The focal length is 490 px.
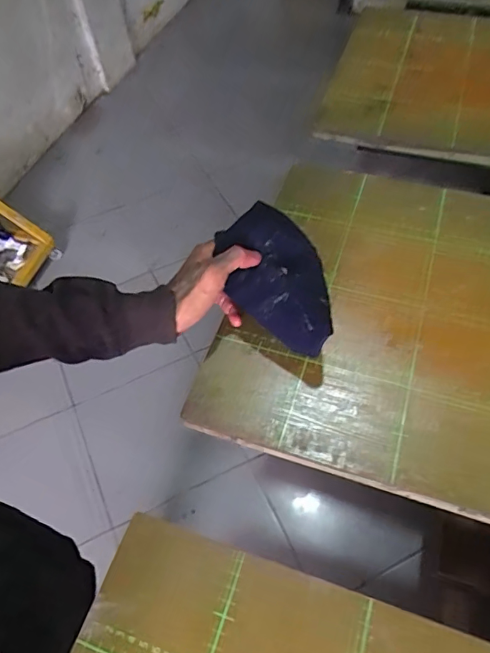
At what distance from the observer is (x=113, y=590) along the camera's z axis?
1.255ft

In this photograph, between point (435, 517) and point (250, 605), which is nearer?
point (250, 605)

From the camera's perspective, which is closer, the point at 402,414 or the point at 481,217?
the point at 402,414

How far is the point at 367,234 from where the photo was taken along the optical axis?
1.908ft

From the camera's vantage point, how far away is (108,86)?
7.220ft

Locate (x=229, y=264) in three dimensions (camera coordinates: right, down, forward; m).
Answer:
(-0.014, -0.059, 0.461)

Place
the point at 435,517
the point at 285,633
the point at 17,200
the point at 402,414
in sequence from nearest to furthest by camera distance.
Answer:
the point at 285,633 < the point at 402,414 < the point at 435,517 < the point at 17,200

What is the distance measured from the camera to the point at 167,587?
384 millimetres

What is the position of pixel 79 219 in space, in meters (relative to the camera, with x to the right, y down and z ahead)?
(-0.686, -0.445, 2.023)

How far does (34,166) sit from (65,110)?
0.907 feet

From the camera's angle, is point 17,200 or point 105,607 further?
point 17,200

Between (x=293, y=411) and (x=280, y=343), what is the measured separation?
74 mm

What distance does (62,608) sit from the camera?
1.941ft

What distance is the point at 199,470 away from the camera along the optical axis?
141.2cm

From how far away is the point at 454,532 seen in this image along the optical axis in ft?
3.732

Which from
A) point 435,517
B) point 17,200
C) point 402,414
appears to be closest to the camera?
point 402,414

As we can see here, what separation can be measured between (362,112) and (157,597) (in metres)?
0.726

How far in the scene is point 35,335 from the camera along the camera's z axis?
0.417 metres

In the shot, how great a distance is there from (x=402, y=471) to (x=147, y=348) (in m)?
1.070

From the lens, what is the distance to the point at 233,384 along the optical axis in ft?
1.585

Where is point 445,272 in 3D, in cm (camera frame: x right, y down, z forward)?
(23.1, -6.2, 55.9)

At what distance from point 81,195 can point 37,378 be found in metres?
1.016

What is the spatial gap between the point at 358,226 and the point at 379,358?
0.177 meters
